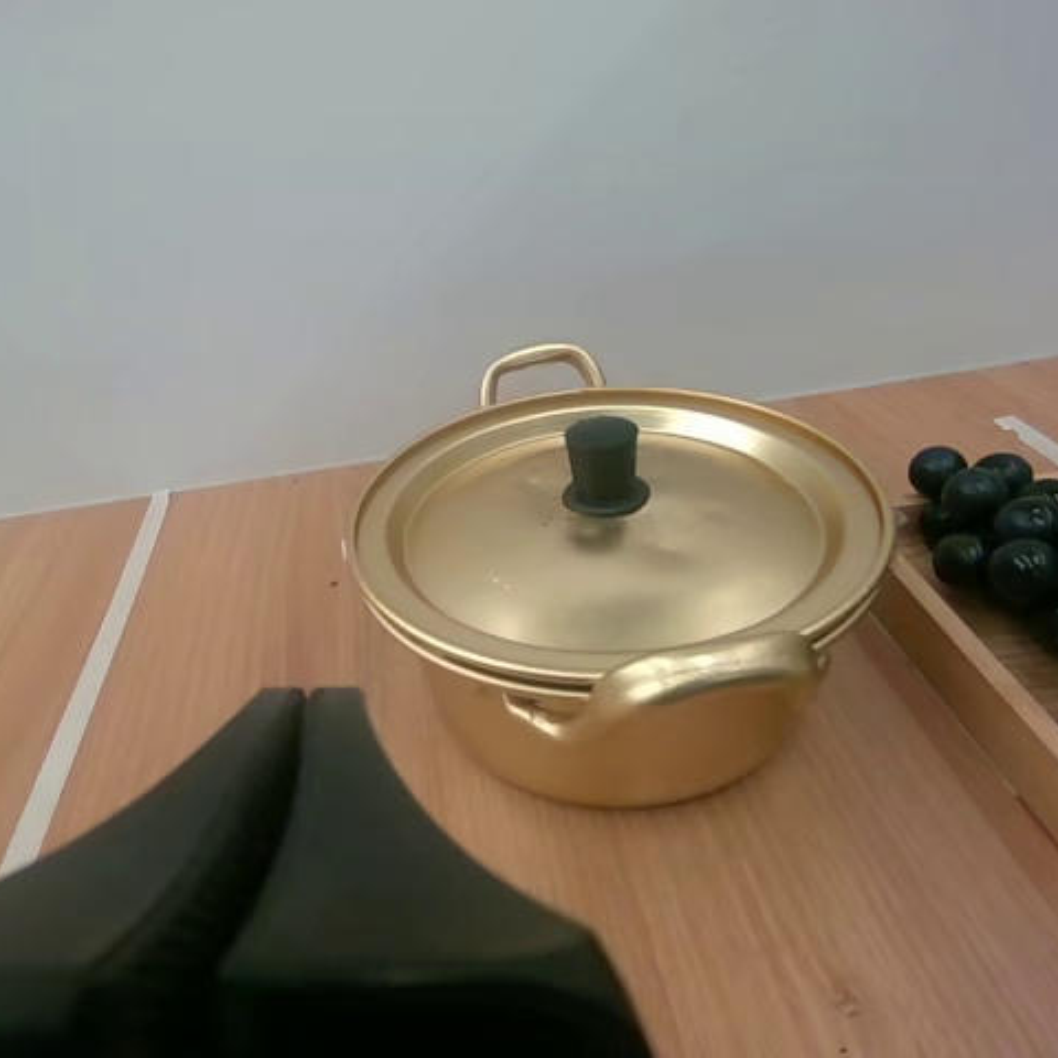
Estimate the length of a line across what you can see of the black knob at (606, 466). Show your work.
Real span: about 3.2 cm
Opposite edges: (606, 417), (606, 516)
Span in pixels = 516 - 417 = 99 px
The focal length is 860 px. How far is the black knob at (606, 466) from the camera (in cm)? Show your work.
Distance = focal length * real span / span in pixels = 860 * 3.2 / 99 = 27.8 cm
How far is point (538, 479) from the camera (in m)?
0.30
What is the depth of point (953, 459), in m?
0.33
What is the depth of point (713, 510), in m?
0.27
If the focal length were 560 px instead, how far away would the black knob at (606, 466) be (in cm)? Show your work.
Distance = focal length * real span / span in pixels = 560 * 3.2 / 99 = 18.1 cm
